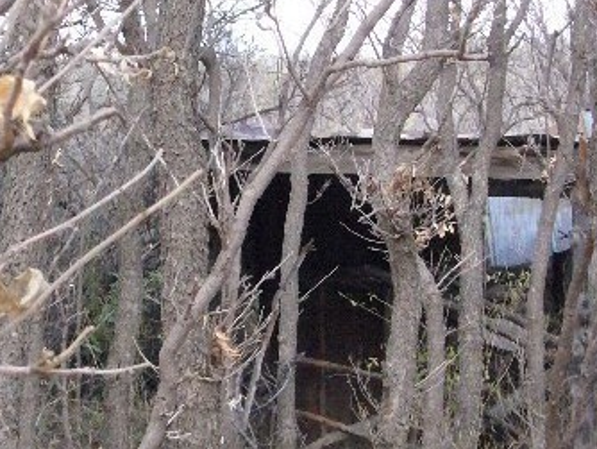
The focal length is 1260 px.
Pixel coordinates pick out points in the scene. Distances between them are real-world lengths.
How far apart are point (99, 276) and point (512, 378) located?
4.37 meters

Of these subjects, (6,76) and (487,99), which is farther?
(487,99)

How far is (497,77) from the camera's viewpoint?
9347mm

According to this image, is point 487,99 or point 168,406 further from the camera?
point 487,99

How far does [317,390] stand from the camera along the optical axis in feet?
47.1

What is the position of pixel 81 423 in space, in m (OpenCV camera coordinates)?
(-1.72, 1.58, 9.87)

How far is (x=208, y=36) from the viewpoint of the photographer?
33.1ft

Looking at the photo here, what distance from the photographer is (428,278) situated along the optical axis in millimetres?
5724

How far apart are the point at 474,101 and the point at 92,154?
3.31 meters

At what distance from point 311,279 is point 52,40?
1266cm

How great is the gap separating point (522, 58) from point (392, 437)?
1107cm

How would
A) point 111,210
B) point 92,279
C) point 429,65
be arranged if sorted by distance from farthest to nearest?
point 92,279 > point 111,210 > point 429,65

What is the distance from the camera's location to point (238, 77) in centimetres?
1100

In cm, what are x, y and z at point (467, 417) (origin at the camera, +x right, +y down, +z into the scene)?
(139, 160, 1060)

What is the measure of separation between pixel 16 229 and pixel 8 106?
12.5ft

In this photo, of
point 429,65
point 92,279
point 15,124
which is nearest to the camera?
point 15,124

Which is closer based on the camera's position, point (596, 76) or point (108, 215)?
point (596, 76)

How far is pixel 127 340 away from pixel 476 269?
2.83m

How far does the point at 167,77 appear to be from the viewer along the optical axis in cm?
436

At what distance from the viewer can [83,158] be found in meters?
10.4

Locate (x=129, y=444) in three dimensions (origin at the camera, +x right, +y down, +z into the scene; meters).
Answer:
(-1.15, 1.50, 8.50)

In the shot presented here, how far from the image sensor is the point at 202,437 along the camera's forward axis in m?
4.40

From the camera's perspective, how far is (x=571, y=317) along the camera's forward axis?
5402 millimetres
